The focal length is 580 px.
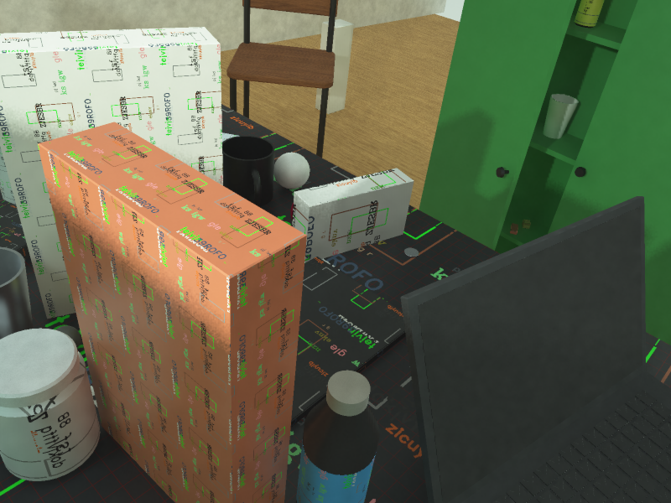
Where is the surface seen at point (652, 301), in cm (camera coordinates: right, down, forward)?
(84.1, 13.2, 152.9)

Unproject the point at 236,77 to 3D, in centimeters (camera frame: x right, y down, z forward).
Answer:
(-40.4, -70.7, 234.3)

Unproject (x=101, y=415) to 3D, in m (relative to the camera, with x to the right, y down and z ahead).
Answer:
(-0.211, 0.148, 0.522)

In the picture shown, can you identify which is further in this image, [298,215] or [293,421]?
[298,215]

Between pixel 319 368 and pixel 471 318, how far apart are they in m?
0.20

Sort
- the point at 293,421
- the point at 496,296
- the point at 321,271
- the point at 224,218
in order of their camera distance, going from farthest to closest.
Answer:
the point at 321,271, the point at 293,421, the point at 496,296, the point at 224,218

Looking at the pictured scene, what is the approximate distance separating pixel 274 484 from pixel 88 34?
42.6 centimetres

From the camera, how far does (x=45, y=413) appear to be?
440 millimetres

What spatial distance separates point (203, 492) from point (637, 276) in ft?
1.57

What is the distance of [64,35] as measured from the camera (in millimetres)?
520

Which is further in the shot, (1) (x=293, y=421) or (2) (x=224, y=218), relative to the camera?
(1) (x=293, y=421)

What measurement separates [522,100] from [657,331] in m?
0.73

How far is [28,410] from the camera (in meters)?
0.43

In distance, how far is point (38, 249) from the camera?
0.59 m

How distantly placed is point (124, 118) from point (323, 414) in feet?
1.11

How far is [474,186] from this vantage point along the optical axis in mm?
1651

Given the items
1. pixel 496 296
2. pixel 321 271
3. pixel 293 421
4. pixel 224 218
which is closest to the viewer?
pixel 224 218

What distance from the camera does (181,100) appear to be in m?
0.56

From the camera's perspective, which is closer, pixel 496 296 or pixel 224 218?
pixel 224 218

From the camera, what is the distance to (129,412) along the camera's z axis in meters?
0.47

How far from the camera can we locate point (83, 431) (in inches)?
19.06

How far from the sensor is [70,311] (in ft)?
2.12

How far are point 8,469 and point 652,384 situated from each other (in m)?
0.64
